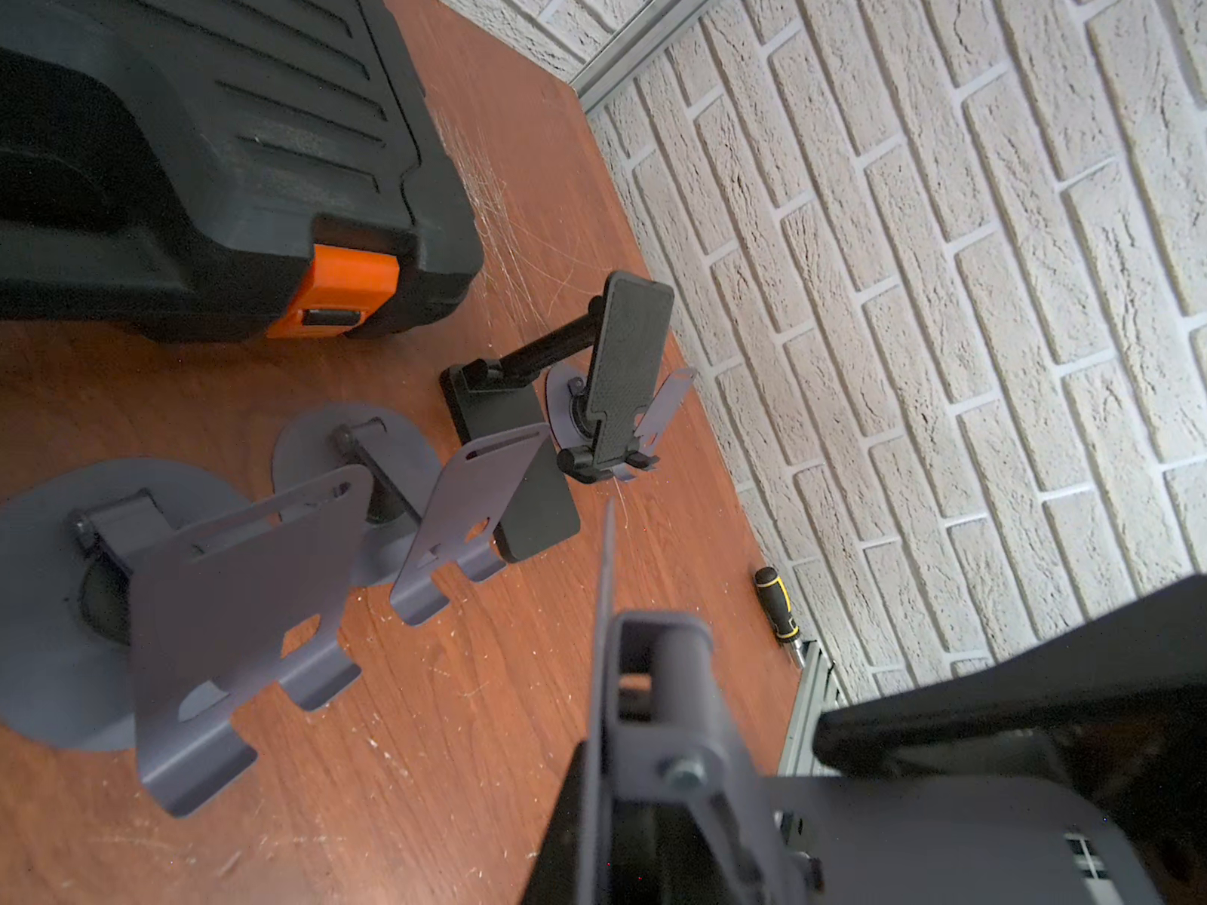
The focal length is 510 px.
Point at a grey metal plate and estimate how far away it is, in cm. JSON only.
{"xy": [76, 683], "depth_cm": 14.9}
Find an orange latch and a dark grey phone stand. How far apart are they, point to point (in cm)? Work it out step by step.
Orange latch: pixel (348, 284), depth ≈ 19.0 cm
Dark grey phone stand: pixel (142, 605), depth ≈ 10.3 cm
Offset in the image plane ≈ 9.0 cm
Depth offset = 19.0 − 10.3 = 8.7 cm
Distance = √(offset in the image plane² + depth offset²) = √(9.0² + 8.7²) = 12.5 cm
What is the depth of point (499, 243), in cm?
38.2
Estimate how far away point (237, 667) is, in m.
0.144
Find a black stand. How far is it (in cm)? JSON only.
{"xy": [489, 391], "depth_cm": 31.2}
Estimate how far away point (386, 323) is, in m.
0.236
